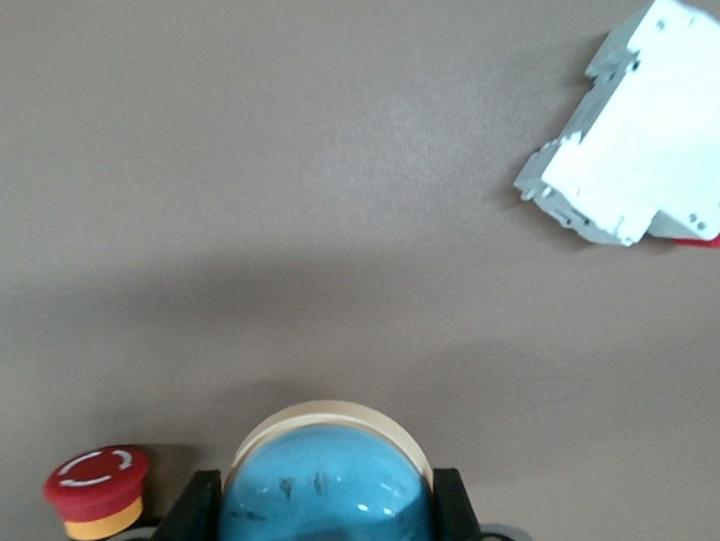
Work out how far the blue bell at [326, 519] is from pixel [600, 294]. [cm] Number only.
16.0
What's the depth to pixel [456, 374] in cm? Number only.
23.0
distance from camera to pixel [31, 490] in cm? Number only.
23.2
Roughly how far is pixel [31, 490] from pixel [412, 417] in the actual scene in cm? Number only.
17.1
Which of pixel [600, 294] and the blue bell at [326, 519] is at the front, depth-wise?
blue bell at [326, 519]
